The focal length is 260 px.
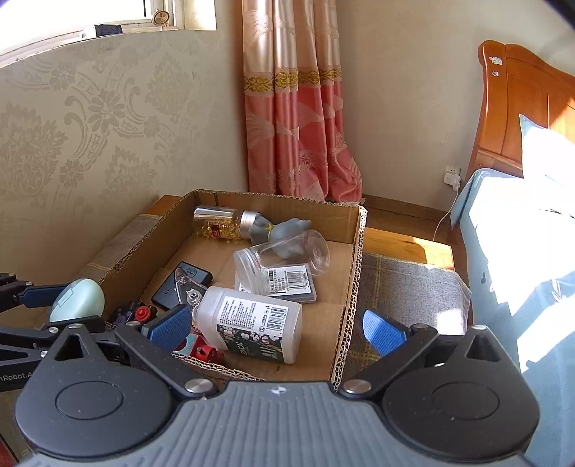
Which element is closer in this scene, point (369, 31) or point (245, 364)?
point (245, 364)

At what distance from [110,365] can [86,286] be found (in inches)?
6.03

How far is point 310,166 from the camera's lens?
1019 millimetres

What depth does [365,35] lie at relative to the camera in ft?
2.880

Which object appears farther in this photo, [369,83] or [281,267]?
[369,83]

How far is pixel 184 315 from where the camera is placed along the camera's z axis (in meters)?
0.120

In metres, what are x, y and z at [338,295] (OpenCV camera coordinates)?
(0.068, 0.056, 0.294)

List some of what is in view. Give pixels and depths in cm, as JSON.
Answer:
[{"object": "dark floral label", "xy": [252, 323], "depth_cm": 20.1}, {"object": "silver cap", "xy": [247, 224], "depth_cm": 35.2}, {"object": "barcode label", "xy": [291, 284], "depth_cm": 29.1}]

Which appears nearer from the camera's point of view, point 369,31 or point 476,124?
point 369,31

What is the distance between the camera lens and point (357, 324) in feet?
0.916

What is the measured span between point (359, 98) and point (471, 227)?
76.9 cm

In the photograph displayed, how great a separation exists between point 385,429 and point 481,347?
0.184ft

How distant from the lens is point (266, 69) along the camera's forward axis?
0.644 metres

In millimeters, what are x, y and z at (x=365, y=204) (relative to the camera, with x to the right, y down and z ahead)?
(478, -227, 1403)

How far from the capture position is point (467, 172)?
1.023 metres

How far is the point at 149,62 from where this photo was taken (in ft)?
1.267

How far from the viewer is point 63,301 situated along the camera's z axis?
15.8 centimetres

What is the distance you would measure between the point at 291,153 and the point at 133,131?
0.533m
